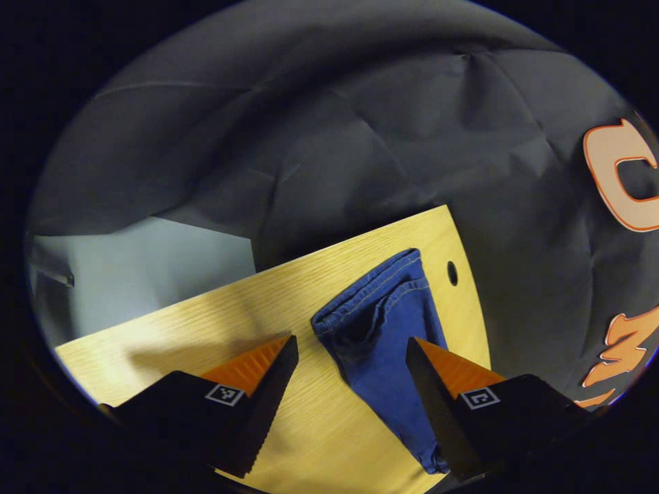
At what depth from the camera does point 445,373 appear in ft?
0.262

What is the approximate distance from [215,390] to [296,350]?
0.077 m

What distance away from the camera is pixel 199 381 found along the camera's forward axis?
6.5 centimetres

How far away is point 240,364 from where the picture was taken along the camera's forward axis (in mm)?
93

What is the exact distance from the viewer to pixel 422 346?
116 mm

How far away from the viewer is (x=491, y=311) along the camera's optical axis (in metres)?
0.317

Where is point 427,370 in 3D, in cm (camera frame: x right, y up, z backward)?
(5.0, -7.6, -9.2)

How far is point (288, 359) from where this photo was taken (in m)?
0.118

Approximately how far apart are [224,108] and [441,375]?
419mm

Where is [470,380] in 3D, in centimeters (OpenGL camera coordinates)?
(6.3, -7.1, -6.8)

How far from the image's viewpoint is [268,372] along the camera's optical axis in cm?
8.9

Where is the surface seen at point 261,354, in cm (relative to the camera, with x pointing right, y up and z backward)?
(-4.1, -6.8, -10.7)

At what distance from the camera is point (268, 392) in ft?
0.257

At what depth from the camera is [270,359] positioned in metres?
0.103
